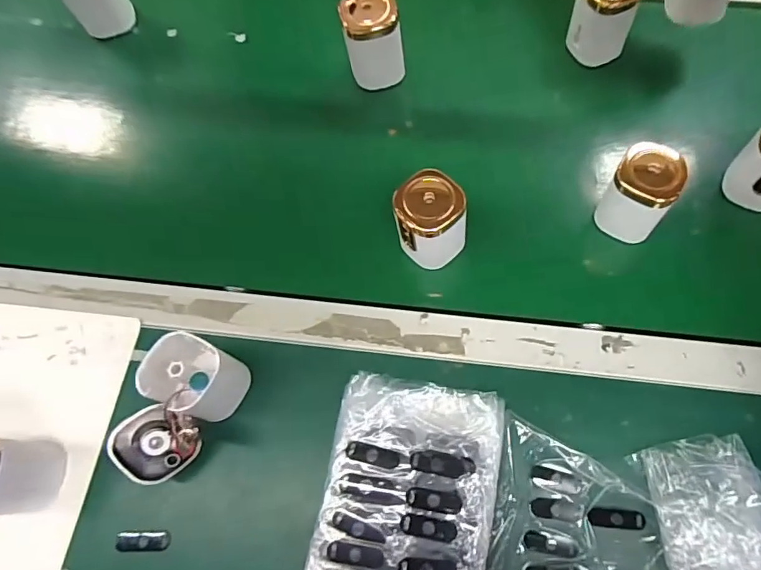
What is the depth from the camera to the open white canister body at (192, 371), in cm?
38.9
